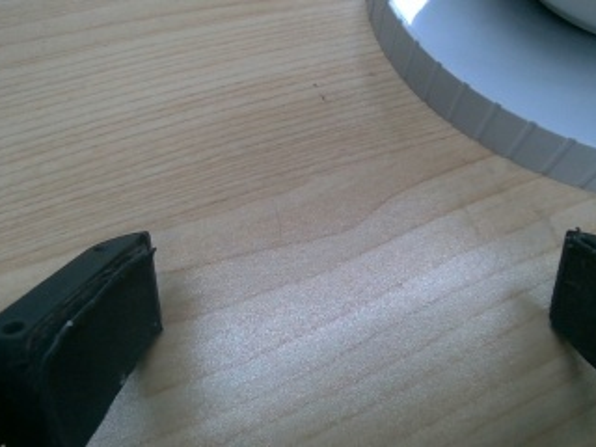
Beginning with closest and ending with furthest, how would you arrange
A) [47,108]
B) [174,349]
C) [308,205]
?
[174,349]
[308,205]
[47,108]

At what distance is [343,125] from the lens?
6.54 inches

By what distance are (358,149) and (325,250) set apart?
0.150ft

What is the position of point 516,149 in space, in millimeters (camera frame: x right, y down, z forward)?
(85, -29, 153)

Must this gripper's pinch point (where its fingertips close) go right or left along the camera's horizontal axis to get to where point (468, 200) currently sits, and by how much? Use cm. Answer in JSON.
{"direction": "right", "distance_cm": 5.1}

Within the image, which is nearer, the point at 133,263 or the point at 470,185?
the point at 133,263

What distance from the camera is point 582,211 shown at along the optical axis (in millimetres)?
148

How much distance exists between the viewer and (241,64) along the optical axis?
7.15 inches

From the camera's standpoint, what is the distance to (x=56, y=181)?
155 millimetres

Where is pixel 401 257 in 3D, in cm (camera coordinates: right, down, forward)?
(3.6, 1.2, 14.0)

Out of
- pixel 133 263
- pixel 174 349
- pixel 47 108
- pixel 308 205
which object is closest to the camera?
pixel 133 263

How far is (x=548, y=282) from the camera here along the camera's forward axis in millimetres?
135

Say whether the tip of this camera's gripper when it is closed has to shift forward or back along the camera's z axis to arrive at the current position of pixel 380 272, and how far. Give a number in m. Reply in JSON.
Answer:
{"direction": "forward", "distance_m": 0.024}

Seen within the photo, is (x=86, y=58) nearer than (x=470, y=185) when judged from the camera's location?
No

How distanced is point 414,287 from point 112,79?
15.3cm

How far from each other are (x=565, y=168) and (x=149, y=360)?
16.1 centimetres

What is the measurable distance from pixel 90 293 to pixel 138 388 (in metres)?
0.063

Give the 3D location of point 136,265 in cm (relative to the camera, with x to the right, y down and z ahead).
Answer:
(-3.4, 0.9, 8.6)

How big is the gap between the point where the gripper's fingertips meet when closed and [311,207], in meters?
0.039

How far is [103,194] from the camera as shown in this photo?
152 mm

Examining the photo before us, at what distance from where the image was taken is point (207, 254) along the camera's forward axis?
0.463 feet

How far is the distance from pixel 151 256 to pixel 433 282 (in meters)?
0.091

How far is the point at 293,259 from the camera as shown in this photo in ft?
0.459

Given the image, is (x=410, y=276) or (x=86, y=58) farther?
(x=86, y=58)

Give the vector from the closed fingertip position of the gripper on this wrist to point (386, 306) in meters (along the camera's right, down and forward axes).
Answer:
(0.016, 0.020, 0.019)

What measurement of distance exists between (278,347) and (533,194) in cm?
11.1

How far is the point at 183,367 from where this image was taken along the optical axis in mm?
125
